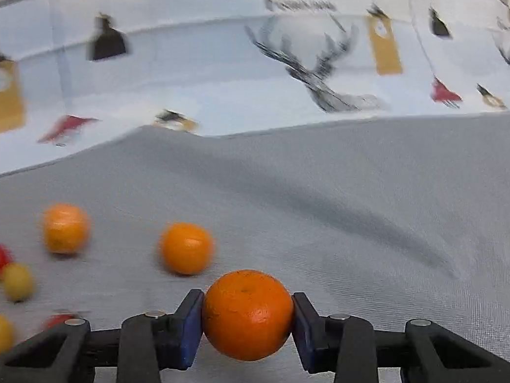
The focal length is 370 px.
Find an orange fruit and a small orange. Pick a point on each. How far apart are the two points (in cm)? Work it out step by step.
Orange fruit: pixel (247, 308), depth ≈ 11.9 cm
Small orange: pixel (65, 224), depth ≈ 23.9 cm
Gap across the image ≈ 13.3 cm
Depth gap = 23.9 - 11.9 = 12.0 cm
Straight-line distance = √(gap across the image² + depth gap²) = √(13.3² + 12.0²) = 17.9 cm
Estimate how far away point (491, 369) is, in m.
0.06
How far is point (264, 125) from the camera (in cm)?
43.8
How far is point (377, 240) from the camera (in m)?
0.26
